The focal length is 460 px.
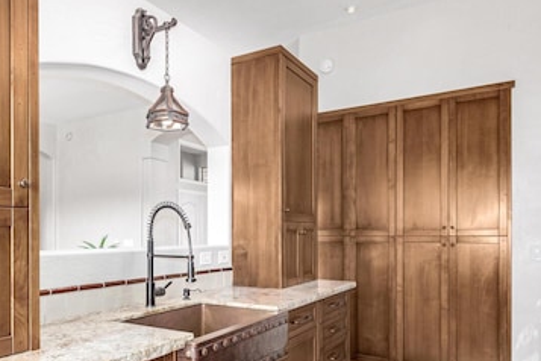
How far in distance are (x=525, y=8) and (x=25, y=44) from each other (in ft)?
12.4

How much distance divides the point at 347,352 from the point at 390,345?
908mm

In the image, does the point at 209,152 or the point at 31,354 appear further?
the point at 209,152

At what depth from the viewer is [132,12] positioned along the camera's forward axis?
254 cm

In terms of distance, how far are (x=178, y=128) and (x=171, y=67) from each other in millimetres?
543

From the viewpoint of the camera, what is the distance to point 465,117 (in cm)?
405

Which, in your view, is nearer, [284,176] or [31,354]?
[31,354]

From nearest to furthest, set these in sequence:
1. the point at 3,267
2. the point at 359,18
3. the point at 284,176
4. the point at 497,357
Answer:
the point at 3,267
the point at 284,176
the point at 497,357
the point at 359,18

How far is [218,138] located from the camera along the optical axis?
3342 mm

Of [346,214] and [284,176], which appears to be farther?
[346,214]

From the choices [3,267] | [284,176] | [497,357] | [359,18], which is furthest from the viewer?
[359,18]

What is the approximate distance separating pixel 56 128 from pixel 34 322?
17.8 feet

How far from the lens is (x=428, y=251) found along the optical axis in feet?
13.2

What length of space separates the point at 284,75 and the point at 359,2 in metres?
1.27

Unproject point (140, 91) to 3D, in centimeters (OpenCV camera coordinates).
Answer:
(-76, -51, 263)

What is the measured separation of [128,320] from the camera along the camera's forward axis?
1.88 metres

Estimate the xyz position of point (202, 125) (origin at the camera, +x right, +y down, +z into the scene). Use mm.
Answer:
(-483, -374, 3174)

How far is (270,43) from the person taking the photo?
14.6ft

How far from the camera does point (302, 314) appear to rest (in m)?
2.57

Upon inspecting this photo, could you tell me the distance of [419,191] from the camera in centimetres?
411

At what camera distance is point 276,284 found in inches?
118

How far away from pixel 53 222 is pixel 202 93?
13.2 ft

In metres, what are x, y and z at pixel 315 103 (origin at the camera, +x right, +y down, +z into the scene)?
(0.32, -0.57, 3.69)
